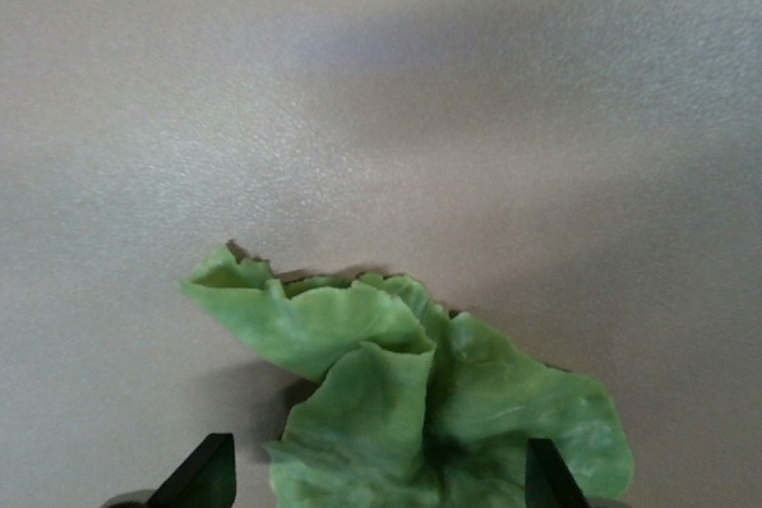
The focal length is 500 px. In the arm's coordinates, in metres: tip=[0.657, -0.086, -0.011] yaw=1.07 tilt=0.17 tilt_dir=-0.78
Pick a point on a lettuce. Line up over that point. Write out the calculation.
Lettuce: pixel (409, 429)
Where the gripper would land: (381, 461)
Offset right in the picture ≈ 0.011 m
Offset up in the picture ≈ 0.025 m
Picture right, in the arm's axes = (cos(yaw), sin(yaw)) = (cos(1.07), sin(1.07)) = (0.480, 0.877)
Picture up, in the arm's axes = (-sin(yaw), cos(yaw)) = (-0.877, 0.480)
Move = offset right × picture right + offset up × picture up = 0.011 × (0.480, 0.877) + 0.025 × (-0.877, 0.480) = (-0.017, 0.022) m
Target = tip + move = (0.657, -0.086) + (-0.017, 0.022) = (0.640, -0.064) m
Distance to move = √((-0.017)² + 0.022²) = 0.028 m
Lined up to begin with (within 0.02 m)? 0.028 ≥ 0.02, so no
